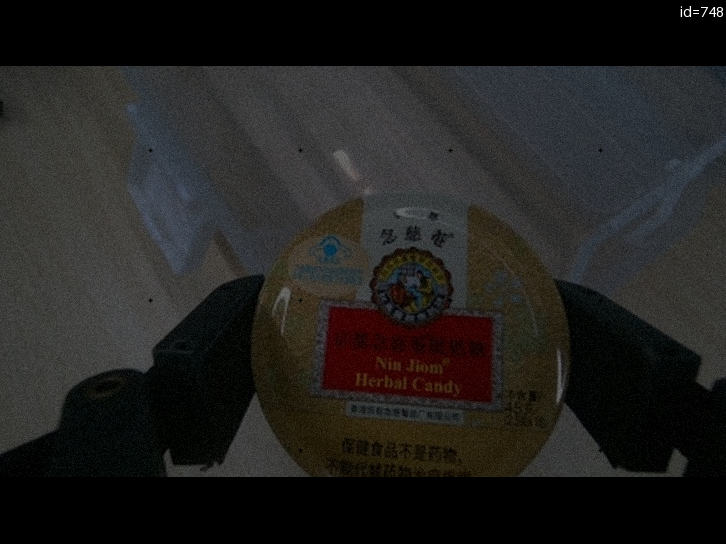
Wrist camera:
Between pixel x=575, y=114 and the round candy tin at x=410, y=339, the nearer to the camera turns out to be the round candy tin at x=410, y=339.
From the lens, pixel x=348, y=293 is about 0.079 meters away.
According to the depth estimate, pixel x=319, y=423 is 0.075 meters from the camera.
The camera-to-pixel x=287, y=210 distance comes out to 0.268 meters.
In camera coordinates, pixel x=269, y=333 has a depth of 0.079 meters.
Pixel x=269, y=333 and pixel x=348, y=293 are 0.019 meters apart.
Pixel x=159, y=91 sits 0.297 meters from the camera.
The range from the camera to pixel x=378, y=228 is 0.081 meters.
